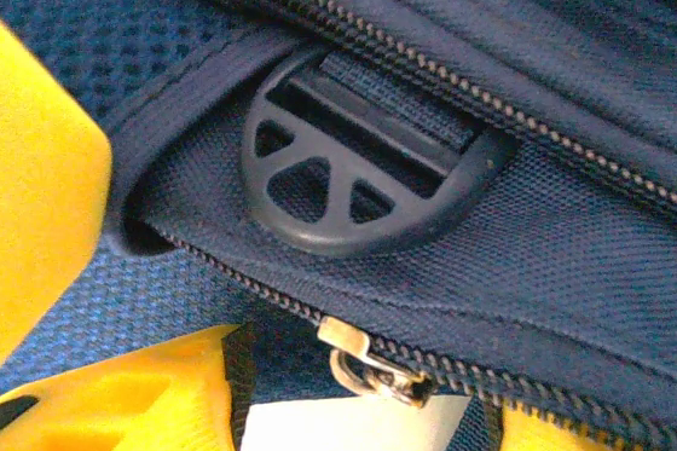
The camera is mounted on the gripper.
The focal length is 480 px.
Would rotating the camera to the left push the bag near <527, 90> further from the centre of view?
yes

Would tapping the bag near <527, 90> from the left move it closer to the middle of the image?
no

